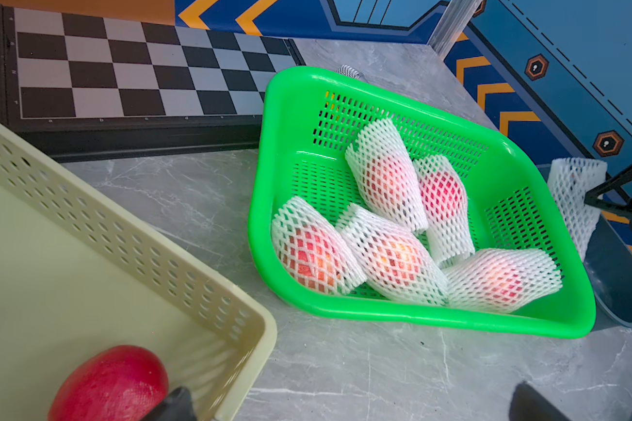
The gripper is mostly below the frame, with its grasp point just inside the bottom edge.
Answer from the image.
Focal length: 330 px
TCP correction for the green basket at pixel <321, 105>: Left: 0.039m / up: 0.025m.
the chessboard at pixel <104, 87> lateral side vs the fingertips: Left.
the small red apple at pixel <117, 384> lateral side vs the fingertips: Left.
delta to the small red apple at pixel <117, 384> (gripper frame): Left: 0.138m / down: 0.079m / forward: 0.066m.
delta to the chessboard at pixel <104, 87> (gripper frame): Left: 0.242m / up: 0.052m / forward: 0.273m.
